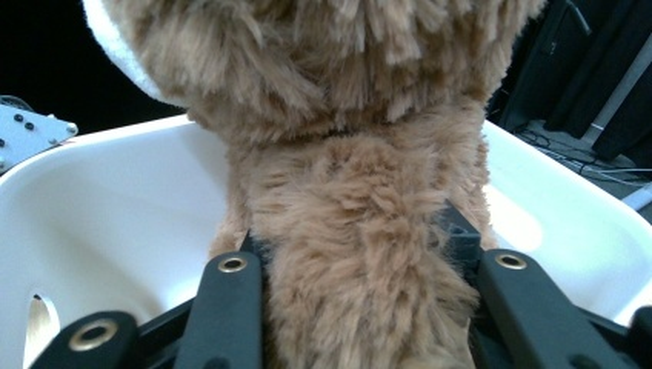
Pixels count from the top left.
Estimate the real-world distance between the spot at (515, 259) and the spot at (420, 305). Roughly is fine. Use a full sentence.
distance from the spot at (515, 259) to the spot at (420, 305) is roughly 1 inch
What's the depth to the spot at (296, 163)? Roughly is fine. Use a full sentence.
From the look of it, the spot at (296, 163) is 3 inches from the camera.
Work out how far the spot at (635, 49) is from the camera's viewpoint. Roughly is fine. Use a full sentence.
The spot at (635, 49) appears at a camera distance of 61 inches.
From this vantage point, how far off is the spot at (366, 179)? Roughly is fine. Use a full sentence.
From the viewpoint of this photo, the spot at (366, 179) is 3 inches away.
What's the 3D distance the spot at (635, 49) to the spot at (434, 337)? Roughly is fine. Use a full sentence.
The actual distance between the spot at (635, 49) and the spot at (434, 337) is close to 85 inches.
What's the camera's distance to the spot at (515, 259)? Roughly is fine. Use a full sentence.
Along the camera's viewing axis, the spot at (515, 259) is 3 inches out.
